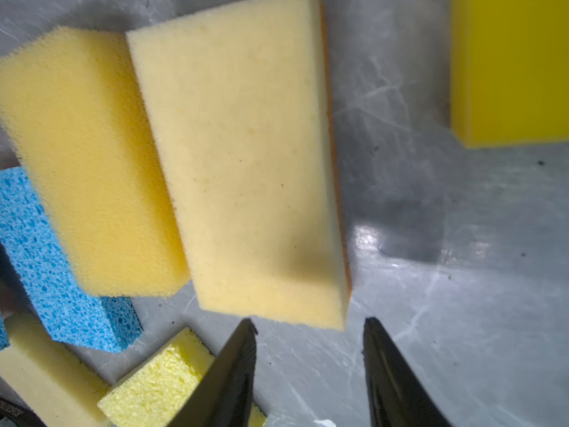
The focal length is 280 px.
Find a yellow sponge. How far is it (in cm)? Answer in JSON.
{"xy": [41, 369], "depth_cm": 21.5}
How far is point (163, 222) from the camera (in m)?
0.121
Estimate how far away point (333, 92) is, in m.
0.104
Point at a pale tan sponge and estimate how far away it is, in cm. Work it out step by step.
Location: (229, 66)
Edges: (220, 7), (305, 323)
Size in pixels = √((305 - 220)² + (323 - 7)²) = 327 px
Real size ≈ 11.4 cm
Distance = focal length · real size / size in pixels = 280 · 11.4 / 327 = 9.8 cm
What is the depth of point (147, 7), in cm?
11.8
